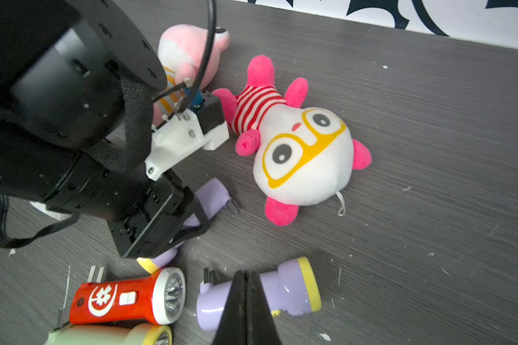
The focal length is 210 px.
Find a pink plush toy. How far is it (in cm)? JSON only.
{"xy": [309, 155], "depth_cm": 21.2}
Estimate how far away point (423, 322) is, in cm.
20.7
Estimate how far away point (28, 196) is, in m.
0.12
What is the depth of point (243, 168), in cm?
30.7
